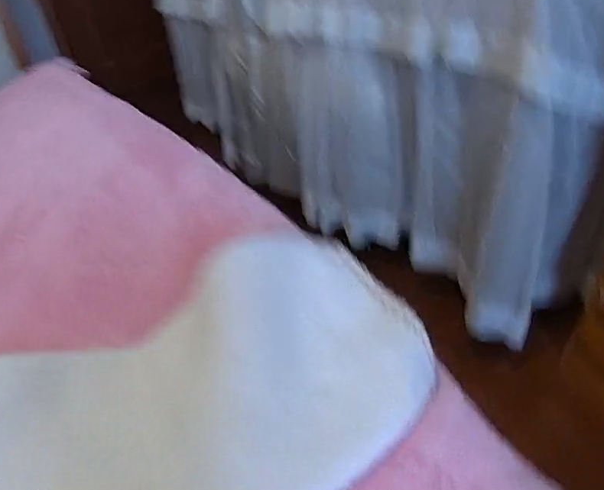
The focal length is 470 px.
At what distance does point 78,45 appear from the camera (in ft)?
7.485

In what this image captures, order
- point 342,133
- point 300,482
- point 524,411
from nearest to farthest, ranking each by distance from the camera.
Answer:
point 300,482 < point 524,411 < point 342,133

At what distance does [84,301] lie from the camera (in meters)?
0.335

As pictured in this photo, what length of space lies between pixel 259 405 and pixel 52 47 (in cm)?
258.9

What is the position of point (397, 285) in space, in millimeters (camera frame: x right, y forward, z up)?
(222, 1067, -85)

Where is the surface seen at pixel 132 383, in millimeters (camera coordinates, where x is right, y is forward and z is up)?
(-107, 273, -86)

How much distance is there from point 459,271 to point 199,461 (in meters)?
0.853

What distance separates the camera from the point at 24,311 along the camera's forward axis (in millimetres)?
338

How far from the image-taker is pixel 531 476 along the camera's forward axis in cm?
21.3

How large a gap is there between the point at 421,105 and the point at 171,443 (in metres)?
0.743

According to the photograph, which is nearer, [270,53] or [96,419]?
[96,419]

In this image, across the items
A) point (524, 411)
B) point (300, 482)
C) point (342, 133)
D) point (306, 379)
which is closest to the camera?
point (300, 482)

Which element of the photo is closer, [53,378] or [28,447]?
[28,447]

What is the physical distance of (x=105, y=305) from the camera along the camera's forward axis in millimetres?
329

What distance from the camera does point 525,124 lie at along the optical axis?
63.6 cm

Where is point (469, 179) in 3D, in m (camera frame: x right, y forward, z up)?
(0.311, 0.830, 0.134)

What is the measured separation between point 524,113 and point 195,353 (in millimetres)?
605

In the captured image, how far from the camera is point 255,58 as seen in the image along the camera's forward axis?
43.61 inches

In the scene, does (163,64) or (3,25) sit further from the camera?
(163,64)

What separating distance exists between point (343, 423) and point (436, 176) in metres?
0.732

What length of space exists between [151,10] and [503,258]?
2467mm

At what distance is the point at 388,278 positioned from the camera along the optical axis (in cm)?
108.7

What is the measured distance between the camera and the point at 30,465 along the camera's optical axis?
0.734 ft
